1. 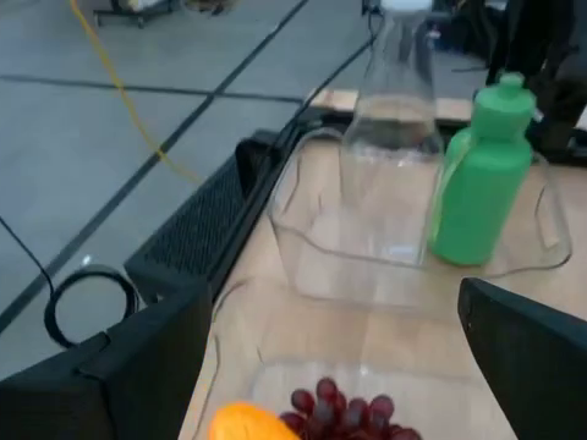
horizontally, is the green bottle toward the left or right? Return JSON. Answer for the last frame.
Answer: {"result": "right"}
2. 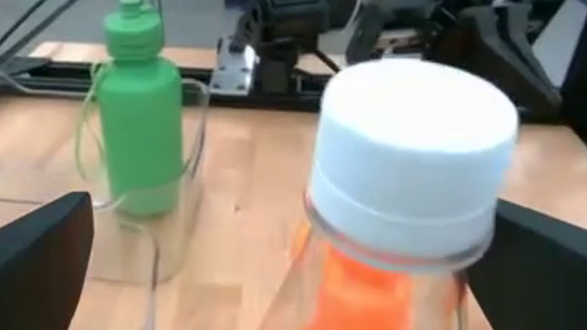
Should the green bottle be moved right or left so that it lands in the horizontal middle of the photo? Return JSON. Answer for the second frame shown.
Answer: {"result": "right"}
